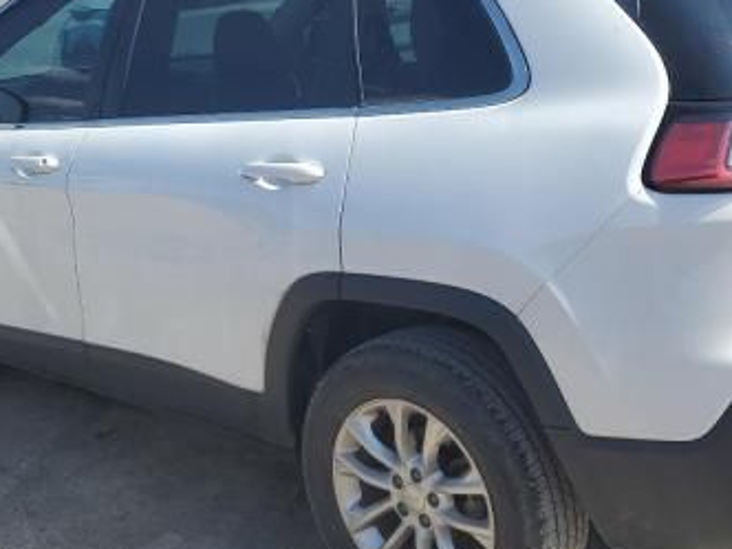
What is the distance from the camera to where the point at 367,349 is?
273 centimetres

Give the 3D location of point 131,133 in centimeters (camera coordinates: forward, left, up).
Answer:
(335, 70, 43)

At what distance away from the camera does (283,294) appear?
290 centimetres

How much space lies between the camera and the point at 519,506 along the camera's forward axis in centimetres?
251

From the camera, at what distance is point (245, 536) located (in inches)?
136

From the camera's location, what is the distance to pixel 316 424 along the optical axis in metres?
2.89

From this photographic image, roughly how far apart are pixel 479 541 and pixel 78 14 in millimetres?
2201

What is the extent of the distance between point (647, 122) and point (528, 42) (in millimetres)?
382

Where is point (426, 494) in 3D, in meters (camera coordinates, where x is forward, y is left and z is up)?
(2.73, -0.15, -0.54)

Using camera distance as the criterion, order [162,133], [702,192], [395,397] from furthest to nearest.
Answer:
[162,133]
[395,397]
[702,192]

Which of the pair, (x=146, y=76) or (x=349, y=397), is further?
(x=146, y=76)

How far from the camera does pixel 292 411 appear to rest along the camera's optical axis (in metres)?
3.09

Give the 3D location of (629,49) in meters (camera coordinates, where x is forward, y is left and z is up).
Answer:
(2.33, -0.56, 0.48)

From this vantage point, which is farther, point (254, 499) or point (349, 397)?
point (254, 499)

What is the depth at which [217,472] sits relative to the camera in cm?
390

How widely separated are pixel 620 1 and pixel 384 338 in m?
0.97

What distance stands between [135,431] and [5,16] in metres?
1.60

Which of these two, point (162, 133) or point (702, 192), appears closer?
point (702, 192)

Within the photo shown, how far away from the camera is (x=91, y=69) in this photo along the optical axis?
11.7 feet

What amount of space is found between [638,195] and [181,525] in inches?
78.2

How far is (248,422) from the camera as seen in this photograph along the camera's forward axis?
3.21m

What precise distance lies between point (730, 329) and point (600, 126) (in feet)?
1.63

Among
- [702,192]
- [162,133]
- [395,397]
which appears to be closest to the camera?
[702,192]
